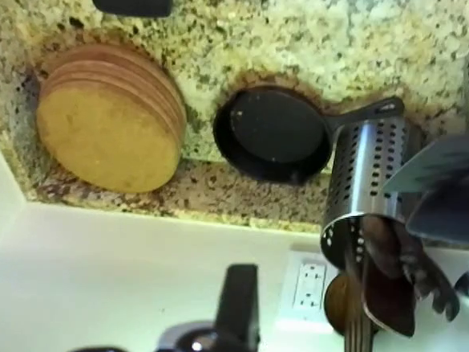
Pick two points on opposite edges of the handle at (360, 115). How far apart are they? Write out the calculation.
Actual size ≈ 9.8 cm
Endpoints: (328, 125), (403, 103)
Apparent size = √((403 − 328)² + (125 − 103)²) = 78 px
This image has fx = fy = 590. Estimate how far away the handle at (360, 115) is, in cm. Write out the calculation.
Depth = focal length × actual size ÷ apparent size = 590 × 9.8 ÷ 78 = 74.1 cm
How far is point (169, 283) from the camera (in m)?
0.752
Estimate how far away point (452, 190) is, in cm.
51.7
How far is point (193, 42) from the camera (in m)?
0.709
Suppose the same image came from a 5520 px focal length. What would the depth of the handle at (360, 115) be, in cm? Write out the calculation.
Depth = focal length × actual size ÷ apparent size = 5520 × 9.8 ÷ 78 = 693.5 cm
